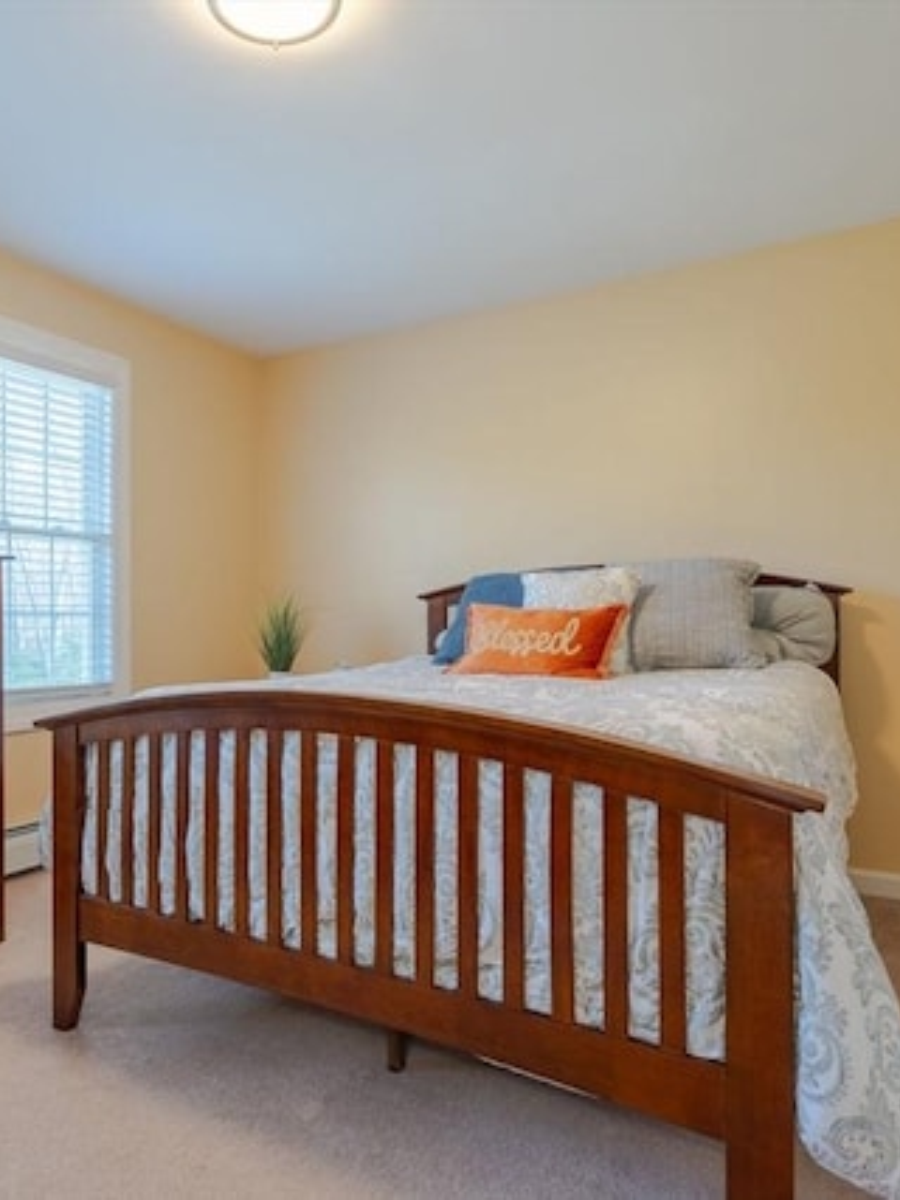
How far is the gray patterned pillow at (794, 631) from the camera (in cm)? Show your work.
Opposite edges: (751, 626), (837, 626)
Physical size ≈ 28.1 cm
Apparent size = 837 − 751 = 86 px
Focal length ≈ 860 px
Depth = focal length × physical size / apparent size = 860 × 28.1 / 86 = 281.0 cm
